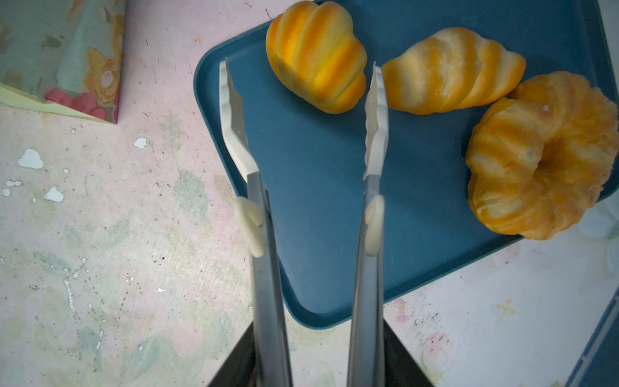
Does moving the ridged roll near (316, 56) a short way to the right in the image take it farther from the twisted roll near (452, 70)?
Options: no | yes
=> no
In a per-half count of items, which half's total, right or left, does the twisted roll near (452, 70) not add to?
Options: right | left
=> left
